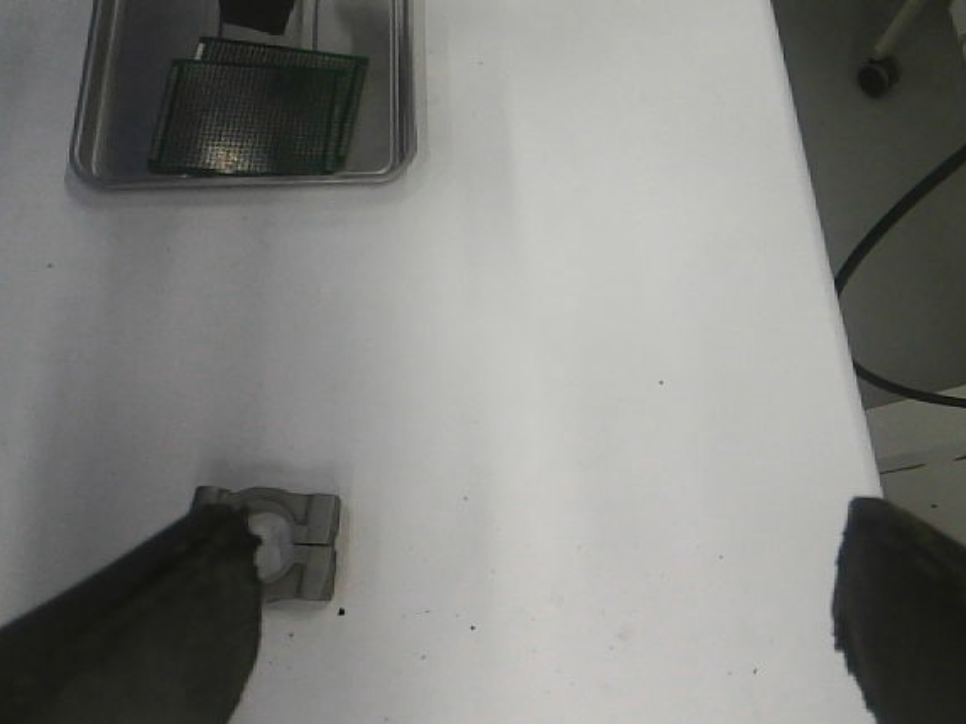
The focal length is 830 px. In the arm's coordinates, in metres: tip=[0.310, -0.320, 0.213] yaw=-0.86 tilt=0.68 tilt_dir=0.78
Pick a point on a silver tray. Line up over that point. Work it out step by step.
Silver tray: at (137, 34)
Where the gripper would land: (545, 632)
Gap right in the image ≈ -0.203 m
Gap up in the image ≈ 0.270 m
Image right, in the arm's axes = (cos(yaw), sin(yaw)) = (cos(-0.86), sin(-0.86)) = (0.652, -0.758)
Image up, in the arm's axes = (-sin(yaw), cos(yaw)) = (0.758, 0.652)
Move = gap right × image right + gap up × image up = -0.203 × (0.652, -0.758) + 0.270 × (0.758, 0.652) = (0.072, 0.330) m
Goal = tip + move = (0.310, -0.320) + (0.072, 0.330) = (0.382, 0.010) m
Distance to move = √(0.072² + 0.330²) = 0.338 m
Lined up to begin with (within 0.02 m)? 0.338 ≥ 0.02, so no
